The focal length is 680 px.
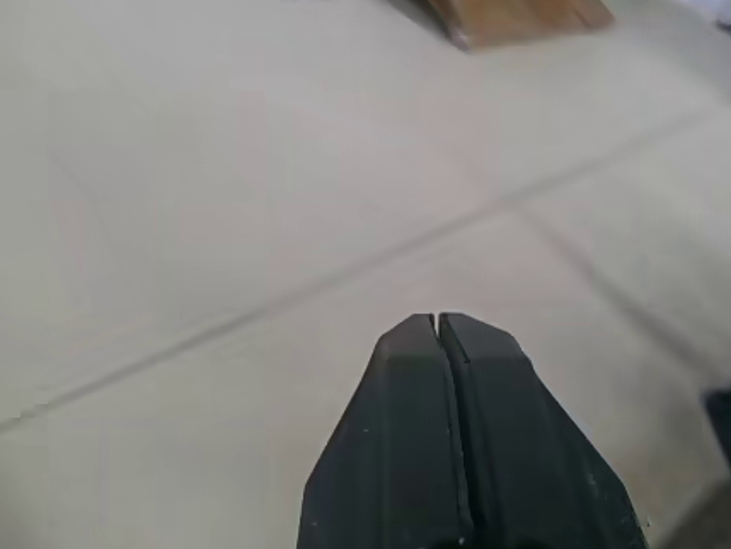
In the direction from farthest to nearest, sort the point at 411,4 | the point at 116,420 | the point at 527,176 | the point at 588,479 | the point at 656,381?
the point at 411,4, the point at 527,176, the point at 656,381, the point at 116,420, the point at 588,479

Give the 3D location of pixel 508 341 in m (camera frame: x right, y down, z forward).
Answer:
(0.017, 0.008, 0.081)

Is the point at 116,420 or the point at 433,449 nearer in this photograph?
the point at 433,449

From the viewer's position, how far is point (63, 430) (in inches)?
6.86

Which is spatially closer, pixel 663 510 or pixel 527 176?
pixel 663 510

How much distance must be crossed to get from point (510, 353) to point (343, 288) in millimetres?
165

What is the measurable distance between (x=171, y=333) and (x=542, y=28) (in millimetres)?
388

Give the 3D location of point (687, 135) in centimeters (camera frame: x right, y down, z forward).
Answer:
(21.5, -9.3, 44.3)

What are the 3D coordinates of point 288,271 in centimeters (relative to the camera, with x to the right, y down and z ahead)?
(-2.7, -0.1, 23.9)

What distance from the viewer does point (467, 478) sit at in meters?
0.06

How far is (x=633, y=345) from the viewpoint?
0.872 ft

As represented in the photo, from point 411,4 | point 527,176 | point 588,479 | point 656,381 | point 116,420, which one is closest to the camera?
point 588,479

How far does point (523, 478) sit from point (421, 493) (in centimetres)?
1.0

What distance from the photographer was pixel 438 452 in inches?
2.53

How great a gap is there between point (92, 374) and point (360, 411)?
0.458 feet

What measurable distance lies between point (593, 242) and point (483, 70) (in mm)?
150

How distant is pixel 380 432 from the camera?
2.61 inches

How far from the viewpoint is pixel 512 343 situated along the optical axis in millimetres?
81

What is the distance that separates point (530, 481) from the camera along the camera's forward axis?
6.2 cm

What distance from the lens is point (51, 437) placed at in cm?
17.2

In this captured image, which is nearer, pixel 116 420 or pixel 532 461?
pixel 532 461

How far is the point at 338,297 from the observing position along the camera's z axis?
0.24 meters
